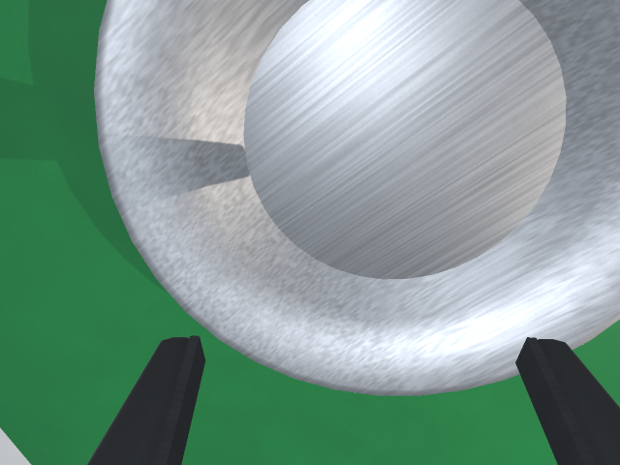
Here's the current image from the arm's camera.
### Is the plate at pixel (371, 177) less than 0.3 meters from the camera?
Yep.

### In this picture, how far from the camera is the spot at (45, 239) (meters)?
0.170 meters.

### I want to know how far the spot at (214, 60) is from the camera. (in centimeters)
13.0 centimeters.

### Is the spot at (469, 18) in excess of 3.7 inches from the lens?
Yep.

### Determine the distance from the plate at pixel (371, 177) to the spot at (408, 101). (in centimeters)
2.7 centimeters.

